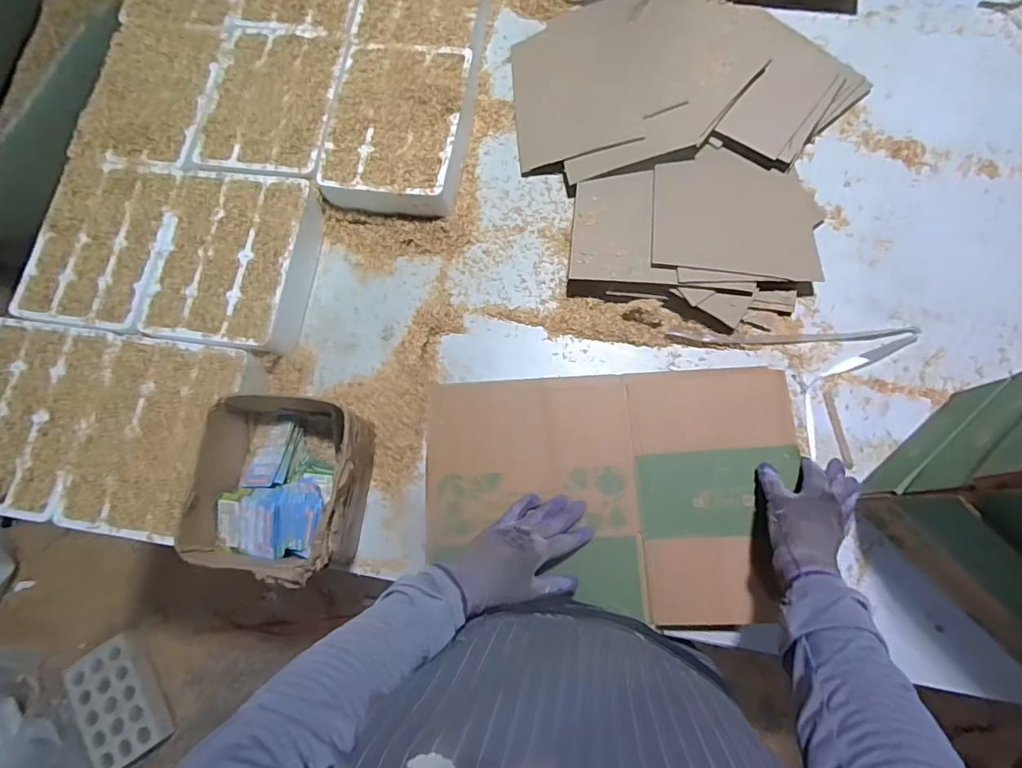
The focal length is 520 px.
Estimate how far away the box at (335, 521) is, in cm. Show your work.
Endpoints: (307, 397), (263, 582)
Actual size ≈ 21.8 cm
Size in the image = √((307 - 263)² + (582 - 397)²) = 190 px
Depth = focal length · actual size / size in the image = 520 · 21.8 / 190 = 59.7 cm
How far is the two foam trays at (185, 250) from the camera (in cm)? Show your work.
Endpoints: (39, 232), (315, 270)
Actual size ≈ 38.3 cm
Size in the image = √((315 - 39)² + (270 - 232)²) = 279 px
Depth = focal length · actual size / size in the image = 520 · 38.3 / 279 = 71.4 cm
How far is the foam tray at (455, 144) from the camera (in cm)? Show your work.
Endpoints: (484, 37), (324, 199)
Actual size ≈ 32.4 cm
Size in the image = √((484 - 324)² + (199 - 37)²) = 228 px
Depth = focal length · actual size / size in the image = 520 · 32.4 / 228 = 73.9 cm
